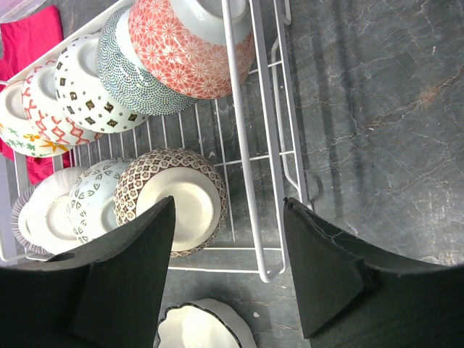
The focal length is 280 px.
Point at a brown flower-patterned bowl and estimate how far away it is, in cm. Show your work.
Pixel: (179, 173)
Edge pixels: (125, 169), (222, 228)
Size in the image = √((222 − 125)² + (228 − 169)²) = 114 px
True size ≈ 10.7 cm
Depth = focal length × true size ÷ size in the image = 280 × 10.7 ÷ 114 = 26.3 cm
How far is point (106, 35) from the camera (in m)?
0.25
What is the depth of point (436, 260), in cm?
24.4
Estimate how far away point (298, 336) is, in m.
0.31
